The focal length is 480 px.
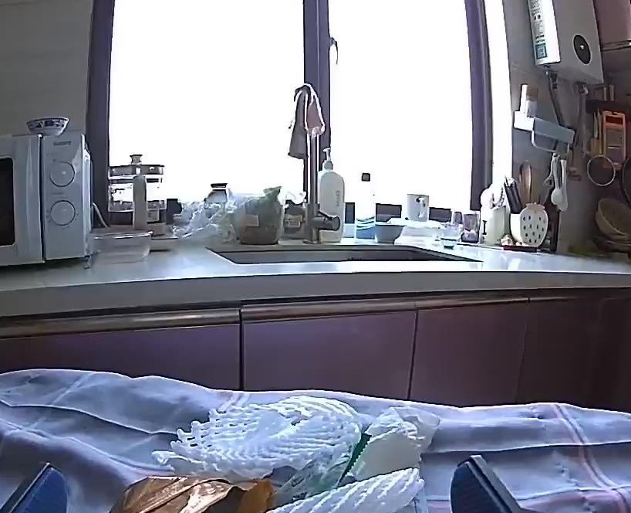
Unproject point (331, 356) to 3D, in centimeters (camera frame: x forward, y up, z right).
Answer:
(81.9, -17.3, 2.9)

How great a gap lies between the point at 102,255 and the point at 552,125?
1631 mm

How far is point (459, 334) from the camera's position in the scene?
937mm

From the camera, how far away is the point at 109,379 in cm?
44.5

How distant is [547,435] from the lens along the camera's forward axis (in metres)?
0.388

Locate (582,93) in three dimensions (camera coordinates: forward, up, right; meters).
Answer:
(1.794, 0.759, 1.191)

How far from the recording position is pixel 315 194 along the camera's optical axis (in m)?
1.307

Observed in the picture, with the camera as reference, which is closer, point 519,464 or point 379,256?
point 519,464

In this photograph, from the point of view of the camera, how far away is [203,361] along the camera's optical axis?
72.6cm

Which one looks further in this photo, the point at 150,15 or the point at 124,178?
the point at 150,15

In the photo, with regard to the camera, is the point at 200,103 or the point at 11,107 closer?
the point at 11,107

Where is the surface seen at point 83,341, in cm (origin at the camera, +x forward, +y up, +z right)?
(64.5, -12.1, -34.6)

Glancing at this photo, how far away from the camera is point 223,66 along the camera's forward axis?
4.498 ft

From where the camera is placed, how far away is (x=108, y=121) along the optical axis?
4.037 feet

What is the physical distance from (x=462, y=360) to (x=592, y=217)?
137.1cm

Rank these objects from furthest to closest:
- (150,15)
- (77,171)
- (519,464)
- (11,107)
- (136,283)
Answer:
(150,15), (11,107), (77,171), (136,283), (519,464)

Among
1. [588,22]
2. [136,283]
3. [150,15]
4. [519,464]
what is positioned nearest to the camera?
[519,464]

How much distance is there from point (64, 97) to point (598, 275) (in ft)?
4.920

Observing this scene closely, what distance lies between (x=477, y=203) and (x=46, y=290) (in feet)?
5.279

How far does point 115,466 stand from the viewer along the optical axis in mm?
302

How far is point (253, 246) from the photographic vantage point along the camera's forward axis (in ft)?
4.043

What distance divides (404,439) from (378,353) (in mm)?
520

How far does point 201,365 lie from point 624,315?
1273 millimetres
